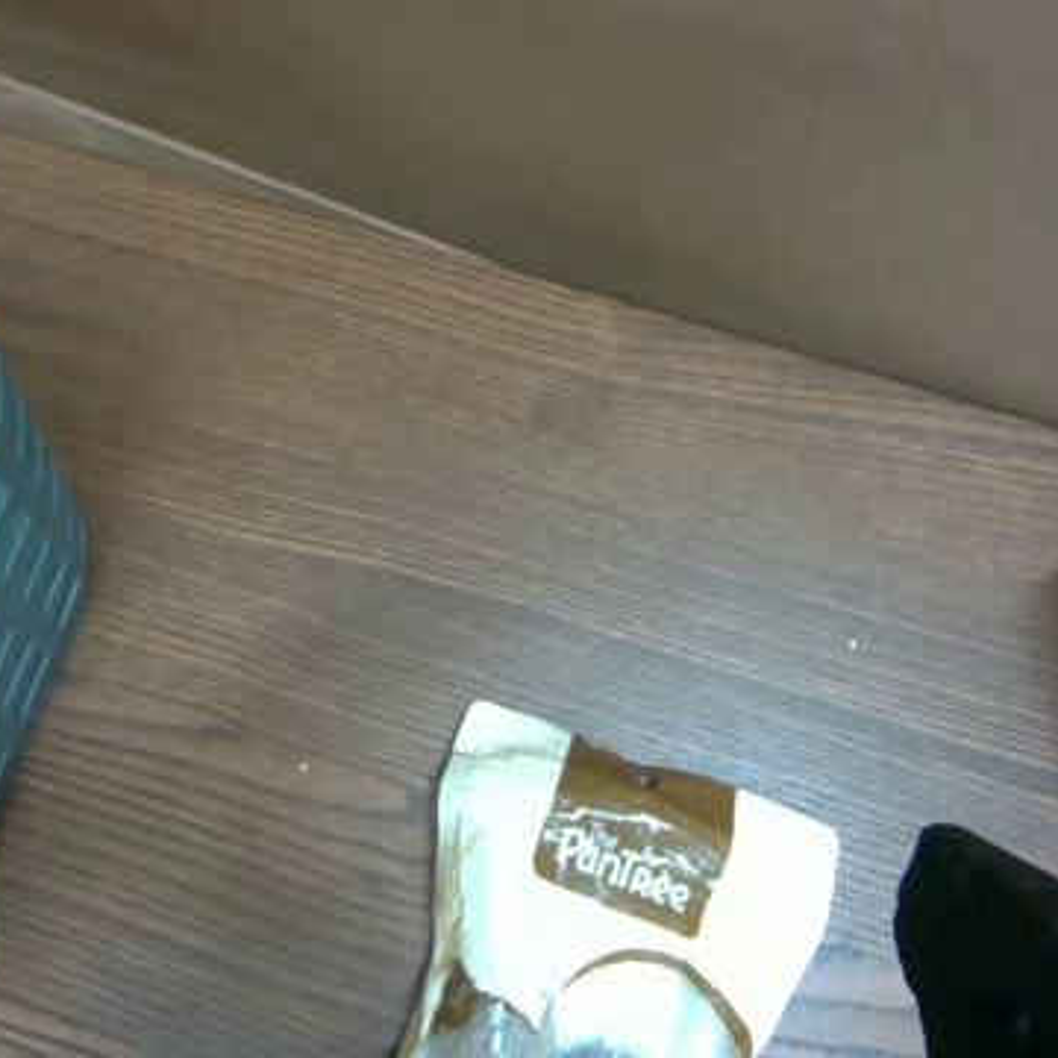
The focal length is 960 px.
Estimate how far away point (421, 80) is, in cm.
41.4
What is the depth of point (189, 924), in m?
0.37
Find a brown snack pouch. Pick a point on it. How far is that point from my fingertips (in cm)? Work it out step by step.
Where the fingertips would meet: at (422, 869), depth ≈ 9.5 cm
Brown snack pouch: at (636, 883), depth ≈ 35.6 cm
Forward = object depth - fingertip depth = 35.6 - 9.5 = 26.1 cm
Right of the fingertips ≈ 7.7 cm
Down from the fingertips ≈ 9.8 cm
Distance = sqrt(forward^2 + right^2 + down^2) = sqrt(26.1^2 + 7.7^2 + 9.8^2) = 28.9 cm
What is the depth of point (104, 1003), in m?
0.36
